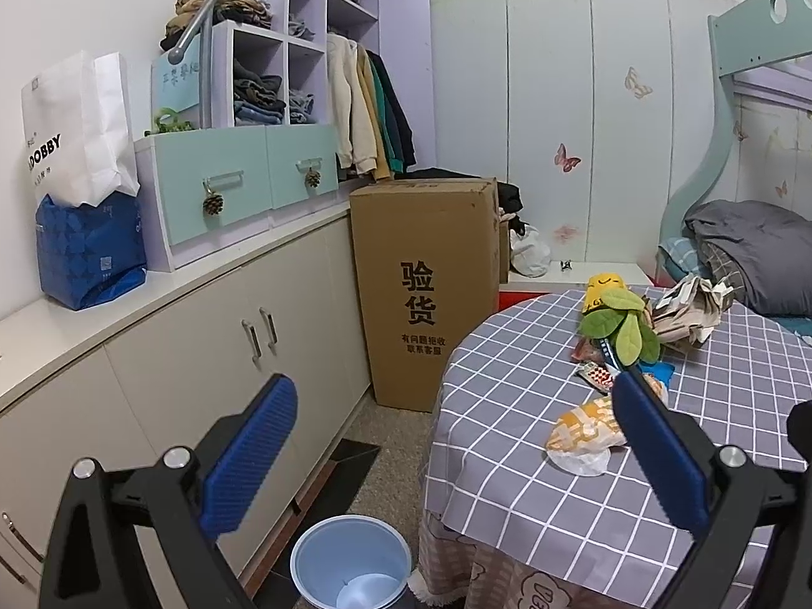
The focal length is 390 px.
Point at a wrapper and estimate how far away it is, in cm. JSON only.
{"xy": [586, 426], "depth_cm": 30.6}
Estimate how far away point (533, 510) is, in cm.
25.7
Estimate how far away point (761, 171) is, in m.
1.455
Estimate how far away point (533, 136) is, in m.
1.694
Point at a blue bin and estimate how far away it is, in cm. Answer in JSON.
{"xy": [350, 561], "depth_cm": 69.1}
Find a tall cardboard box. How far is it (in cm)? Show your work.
Position in the image: (431, 286)
Opposite edges: (358, 296), (497, 293)
Size in pixels = √((497 − 358)² + (296 − 293)²) = 139 px
Real size ≈ 47.1 cm
Distance = focal length × real size ÷ size in pixels = 390 × 47.1 ÷ 139 = 132.2 cm
